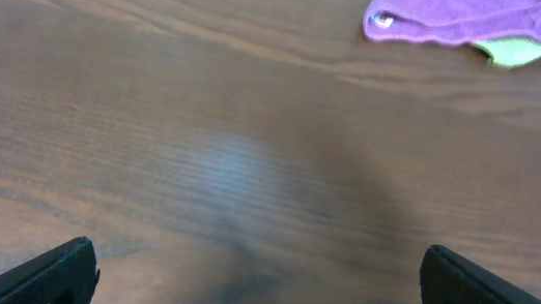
### What depth does the camera see the spot at pixel (195, 170) at?
~225 mm.

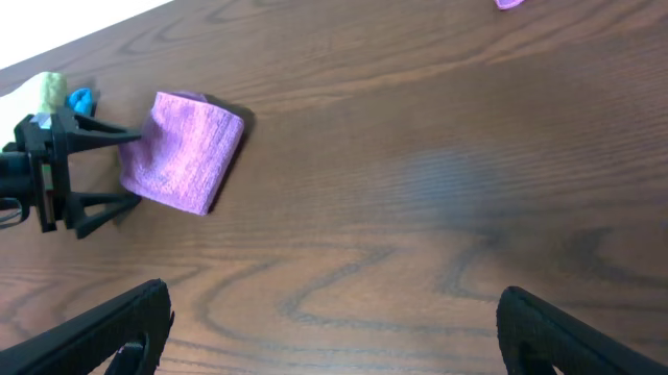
### What depth does the camera see the spot at pixel (173, 260) at?
~372 mm.

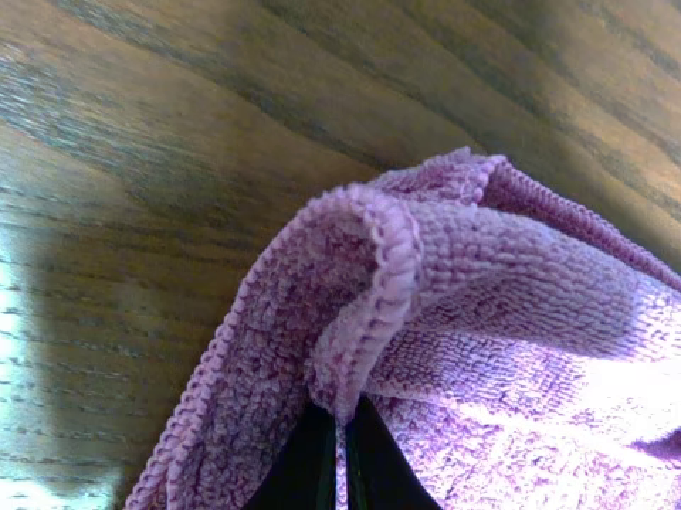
### What depth does the camera see the spot at pixel (606, 26) at?
~99 mm.

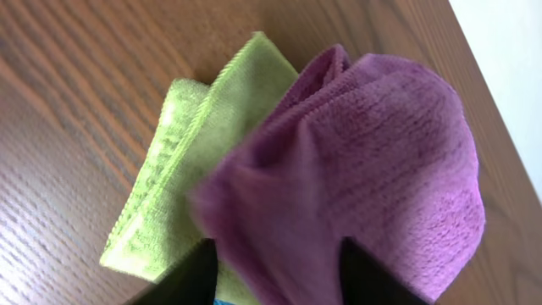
### What depth does the camera see the spot at pixel (89, 243) at?
~154 mm.

